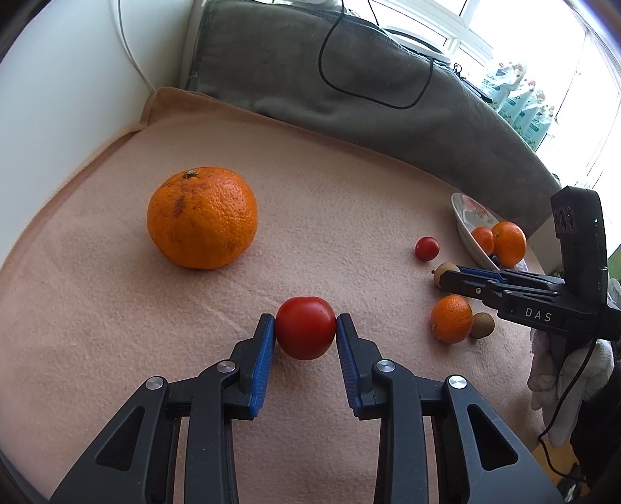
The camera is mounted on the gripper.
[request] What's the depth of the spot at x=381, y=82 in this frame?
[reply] 26.4 centimeters.
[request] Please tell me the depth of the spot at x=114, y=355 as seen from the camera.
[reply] 8.7 centimeters.
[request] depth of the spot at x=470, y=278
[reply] 16.7 centimeters.
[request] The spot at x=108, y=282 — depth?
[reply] 11.0 centimeters.
